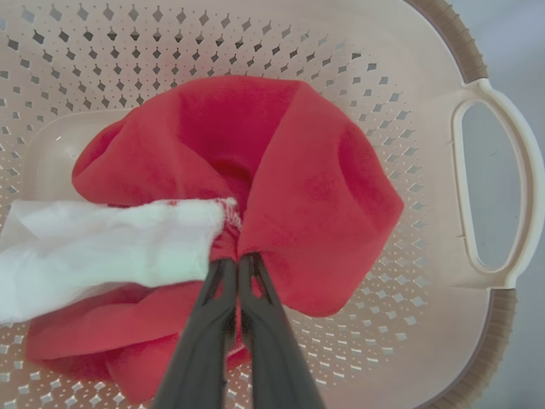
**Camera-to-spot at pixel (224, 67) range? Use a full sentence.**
Along the camera's viewing axis, the spot at pixel (224, 67) is 7.8 inches out.

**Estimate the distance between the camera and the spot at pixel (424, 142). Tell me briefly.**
The depth of the spot at pixel (424, 142) is 7.8 inches.

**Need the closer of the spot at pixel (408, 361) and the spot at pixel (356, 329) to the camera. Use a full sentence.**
Weighing the spot at pixel (408, 361) against the spot at pixel (356, 329) for camera distance, the nearer is the spot at pixel (408, 361).

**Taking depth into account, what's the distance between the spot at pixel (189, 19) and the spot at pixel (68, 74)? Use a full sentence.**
Between the spot at pixel (189, 19) and the spot at pixel (68, 74), the distance is 3.2 inches.

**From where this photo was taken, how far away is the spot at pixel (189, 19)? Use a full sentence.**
The spot at pixel (189, 19) has a depth from the camera of 6.7 inches.

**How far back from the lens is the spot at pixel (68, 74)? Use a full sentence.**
The spot at pixel (68, 74) is at a depth of 7.0 inches.

